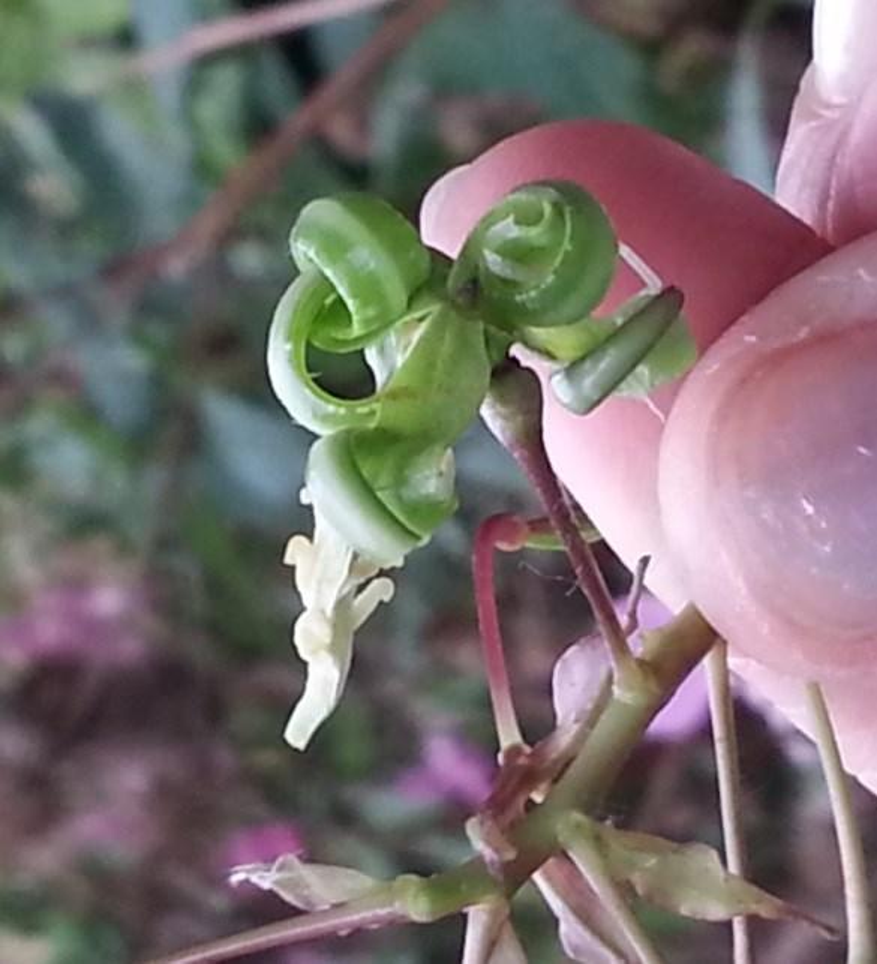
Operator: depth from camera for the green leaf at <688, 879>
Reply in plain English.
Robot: 0.098 m from the camera.
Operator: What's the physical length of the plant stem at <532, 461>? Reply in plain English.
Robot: Around 0.012 m, longest side.
